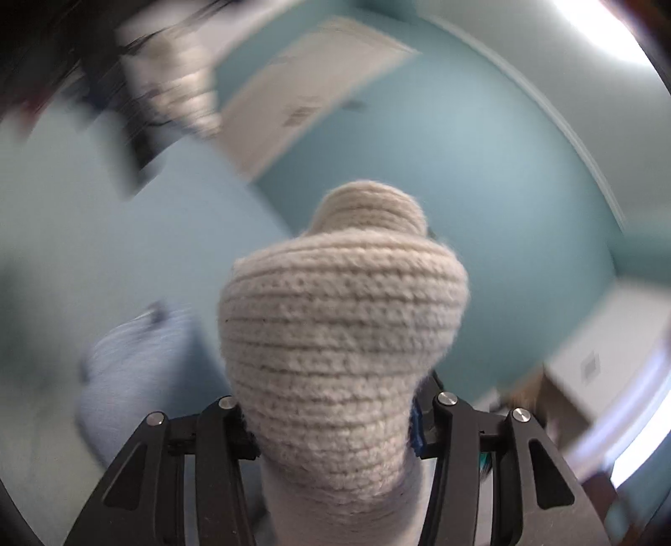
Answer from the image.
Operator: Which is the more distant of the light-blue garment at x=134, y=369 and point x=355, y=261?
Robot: It's the light-blue garment at x=134, y=369.
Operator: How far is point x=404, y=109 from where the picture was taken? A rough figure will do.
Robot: It's about 146 cm away.
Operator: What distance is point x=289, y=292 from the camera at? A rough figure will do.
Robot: 6 cm from the camera.
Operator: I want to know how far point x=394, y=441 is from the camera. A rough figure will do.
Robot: Estimated at 6 cm.
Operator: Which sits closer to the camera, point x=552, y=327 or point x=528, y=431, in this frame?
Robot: Going with point x=528, y=431.
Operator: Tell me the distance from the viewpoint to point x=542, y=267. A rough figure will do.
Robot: The depth is 137 cm.
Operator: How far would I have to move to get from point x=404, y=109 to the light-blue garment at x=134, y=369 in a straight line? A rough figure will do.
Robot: It comes to 195 cm.
